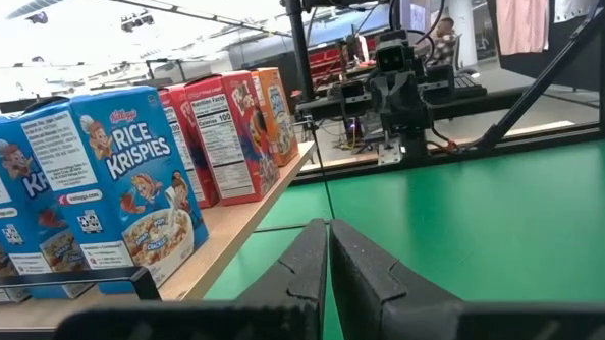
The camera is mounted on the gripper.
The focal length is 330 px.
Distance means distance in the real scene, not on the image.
[INFO] spatial distance the spot at (x=169, y=64) to the spot at (x=9, y=85): 6.6 feet
[INFO] distance the spot at (x=38, y=79) to the spot at (x=84, y=80): 1.7 feet
[INFO] the spot at (x=169, y=64) compared to the spot at (x=328, y=183), nearer: the spot at (x=328, y=183)
[INFO] nearest to cam (the spot at (x=72, y=230)|the spot at (x=9, y=85)): the spot at (x=72, y=230)
[INFO] the spot at (x=9, y=145) to the spot at (x=72, y=230) dist: 0.2 feet
[INFO] sensor-to-spot at (x=9, y=145) distance: 0.6 feet
[INFO] depth to the spot at (x=38, y=79): 14.4 feet
